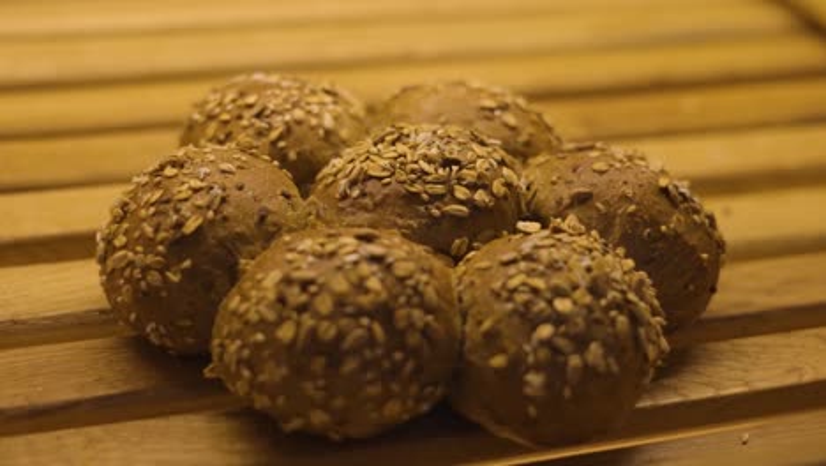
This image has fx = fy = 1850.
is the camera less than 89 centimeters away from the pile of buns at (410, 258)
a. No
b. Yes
b
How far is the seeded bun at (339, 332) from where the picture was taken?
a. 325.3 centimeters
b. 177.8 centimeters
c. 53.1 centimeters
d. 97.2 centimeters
c
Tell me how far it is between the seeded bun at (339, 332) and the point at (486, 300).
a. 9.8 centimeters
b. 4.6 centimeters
b
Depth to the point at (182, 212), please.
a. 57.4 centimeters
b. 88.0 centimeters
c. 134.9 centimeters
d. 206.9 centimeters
a
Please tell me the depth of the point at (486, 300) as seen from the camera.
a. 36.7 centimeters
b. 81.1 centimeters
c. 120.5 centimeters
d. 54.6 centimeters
d
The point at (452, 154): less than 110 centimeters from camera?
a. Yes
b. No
a
